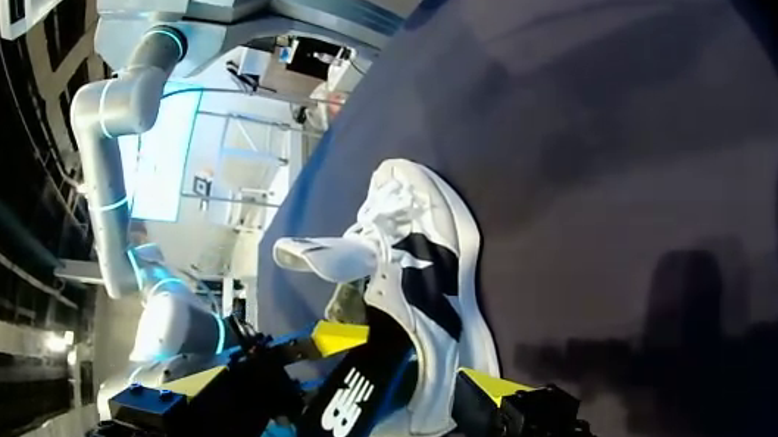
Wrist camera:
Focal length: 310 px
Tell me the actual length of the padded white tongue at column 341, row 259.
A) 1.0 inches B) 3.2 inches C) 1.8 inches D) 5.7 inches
B
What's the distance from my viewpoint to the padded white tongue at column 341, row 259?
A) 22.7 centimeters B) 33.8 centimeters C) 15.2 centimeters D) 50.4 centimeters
A
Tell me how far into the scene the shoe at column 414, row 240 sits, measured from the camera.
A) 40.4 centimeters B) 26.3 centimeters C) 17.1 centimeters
B
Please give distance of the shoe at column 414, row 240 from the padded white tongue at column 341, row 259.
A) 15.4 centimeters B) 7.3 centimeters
B
